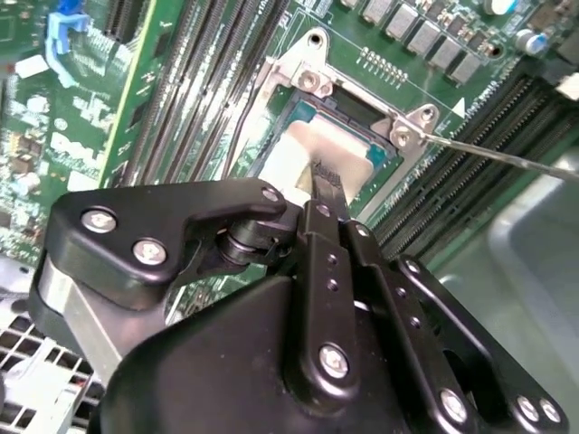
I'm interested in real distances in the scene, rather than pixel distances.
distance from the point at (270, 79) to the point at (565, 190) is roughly 137 mm
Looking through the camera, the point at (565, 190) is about 155 mm away.
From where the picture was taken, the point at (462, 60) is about 132 mm away.
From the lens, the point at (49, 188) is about 181 mm away.
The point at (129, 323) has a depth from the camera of 68 mm.
